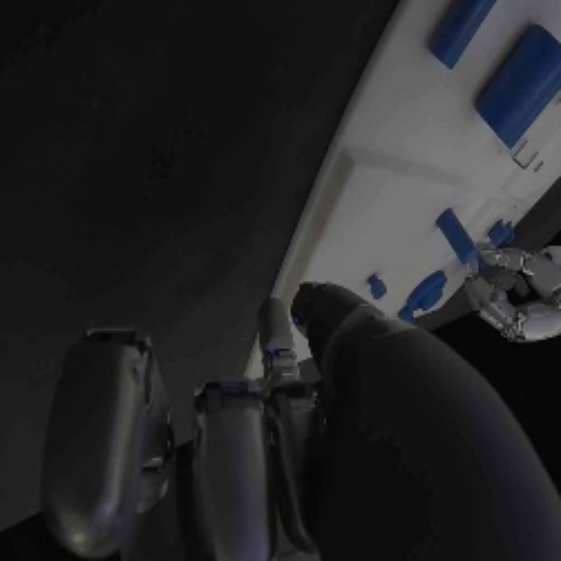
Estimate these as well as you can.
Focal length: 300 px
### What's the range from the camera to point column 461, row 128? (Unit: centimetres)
Approximately 15.8 cm.

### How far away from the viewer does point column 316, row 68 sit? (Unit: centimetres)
About 10.9 cm from the camera.

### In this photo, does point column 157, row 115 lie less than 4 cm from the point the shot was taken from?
nope

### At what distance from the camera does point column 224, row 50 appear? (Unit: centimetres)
Estimated at 9.1 cm.

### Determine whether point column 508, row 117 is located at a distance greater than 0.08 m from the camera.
yep

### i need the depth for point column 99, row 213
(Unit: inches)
4.2 in.

